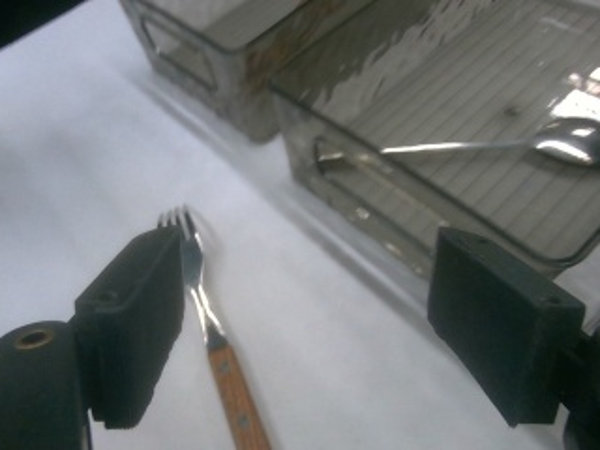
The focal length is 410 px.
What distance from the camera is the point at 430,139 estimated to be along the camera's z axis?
0.880 ft

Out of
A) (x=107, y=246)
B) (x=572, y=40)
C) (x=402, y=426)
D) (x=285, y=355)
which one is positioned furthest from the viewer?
(x=572, y=40)

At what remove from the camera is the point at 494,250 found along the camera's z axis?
8.8 centimetres

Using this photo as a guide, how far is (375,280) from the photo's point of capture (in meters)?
0.225

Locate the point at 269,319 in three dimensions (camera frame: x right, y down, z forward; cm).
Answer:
(-1.7, 5.1, 22.0)

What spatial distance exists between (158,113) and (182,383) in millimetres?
209

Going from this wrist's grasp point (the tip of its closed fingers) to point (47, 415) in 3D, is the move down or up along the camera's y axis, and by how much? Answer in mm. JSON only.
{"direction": "down", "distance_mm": 17}

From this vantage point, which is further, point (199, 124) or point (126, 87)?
point (126, 87)

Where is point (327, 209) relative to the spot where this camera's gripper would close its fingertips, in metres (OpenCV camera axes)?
(0.016, -0.016, 0.140)

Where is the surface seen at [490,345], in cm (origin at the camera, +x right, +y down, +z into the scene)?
(3.6, 2.3, 8.1)

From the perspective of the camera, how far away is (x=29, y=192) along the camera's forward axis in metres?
0.289

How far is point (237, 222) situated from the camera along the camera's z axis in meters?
0.254

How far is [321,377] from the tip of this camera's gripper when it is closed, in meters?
0.113

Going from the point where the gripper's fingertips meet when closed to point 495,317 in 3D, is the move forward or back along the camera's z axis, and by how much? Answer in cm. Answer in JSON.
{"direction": "back", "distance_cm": 3.4}

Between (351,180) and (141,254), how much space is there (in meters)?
0.153

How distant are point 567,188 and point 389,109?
11.6 centimetres

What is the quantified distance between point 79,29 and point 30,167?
0.180 m

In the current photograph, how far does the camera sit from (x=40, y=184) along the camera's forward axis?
0.291m

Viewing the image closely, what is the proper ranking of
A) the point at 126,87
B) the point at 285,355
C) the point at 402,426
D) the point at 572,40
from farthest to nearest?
1. the point at 126,87
2. the point at 572,40
3. the point at 285,355
4. the point at 402,426

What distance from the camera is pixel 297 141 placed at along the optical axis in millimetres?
221

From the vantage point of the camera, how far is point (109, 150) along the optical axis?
301mm

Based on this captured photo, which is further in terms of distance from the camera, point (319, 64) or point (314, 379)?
point (319, 64)

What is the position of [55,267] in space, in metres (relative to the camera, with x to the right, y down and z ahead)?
(-0.159, 0.027, 0.252)

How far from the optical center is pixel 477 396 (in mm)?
191

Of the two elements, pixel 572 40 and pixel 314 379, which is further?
pixel 572 40

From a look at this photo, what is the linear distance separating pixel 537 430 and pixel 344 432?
82mm

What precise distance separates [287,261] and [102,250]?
0.122 m
